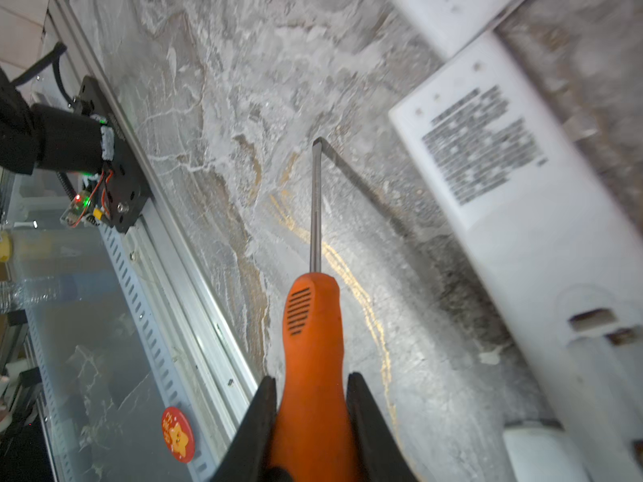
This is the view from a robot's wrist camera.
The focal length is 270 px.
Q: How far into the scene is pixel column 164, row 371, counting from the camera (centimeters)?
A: Around 26.6 cm.
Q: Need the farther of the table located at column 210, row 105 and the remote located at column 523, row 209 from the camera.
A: The table.
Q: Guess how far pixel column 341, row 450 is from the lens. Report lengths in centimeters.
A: Around 6.6 cm.
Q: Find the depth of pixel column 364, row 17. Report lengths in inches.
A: Around 6.0 in.
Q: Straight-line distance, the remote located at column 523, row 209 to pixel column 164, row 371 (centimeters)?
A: Around 31.4 cm.
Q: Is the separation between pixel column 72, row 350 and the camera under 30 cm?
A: No.
